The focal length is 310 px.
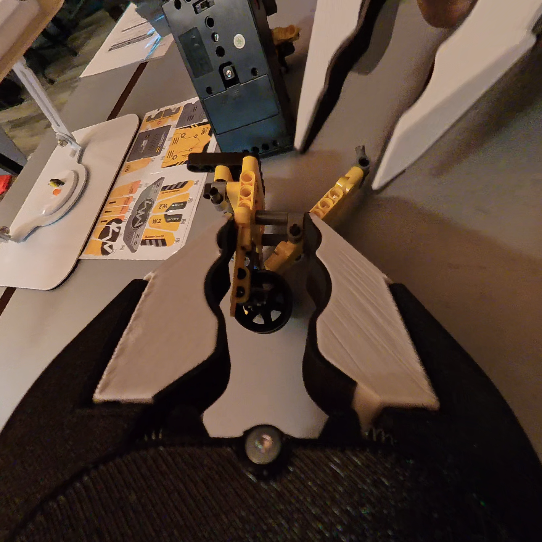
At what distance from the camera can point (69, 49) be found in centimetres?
306.1

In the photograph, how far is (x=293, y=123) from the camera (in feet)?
0.710

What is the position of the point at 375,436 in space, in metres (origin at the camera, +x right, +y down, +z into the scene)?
(0.021, 0.034, 0.066)

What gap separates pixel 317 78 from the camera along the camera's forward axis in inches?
4.79

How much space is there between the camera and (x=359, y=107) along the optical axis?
219 millimetres

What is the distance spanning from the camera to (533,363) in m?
0.130

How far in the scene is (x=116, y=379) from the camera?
0.068 meters

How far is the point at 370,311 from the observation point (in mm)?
85

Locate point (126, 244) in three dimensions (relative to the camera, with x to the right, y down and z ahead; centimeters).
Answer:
(-13.0, -2.6, 27.3)

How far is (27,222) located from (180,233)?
0.777 feet

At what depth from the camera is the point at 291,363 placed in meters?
0.172

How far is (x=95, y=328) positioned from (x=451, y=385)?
8.5 centimetres

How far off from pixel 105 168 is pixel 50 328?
0.582ft

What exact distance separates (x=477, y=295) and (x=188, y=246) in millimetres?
134

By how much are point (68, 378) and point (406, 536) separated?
0.068 m

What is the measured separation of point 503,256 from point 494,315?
29mm

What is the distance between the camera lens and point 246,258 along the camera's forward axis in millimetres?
137

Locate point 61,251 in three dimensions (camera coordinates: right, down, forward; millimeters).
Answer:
(-213, -22, 309)
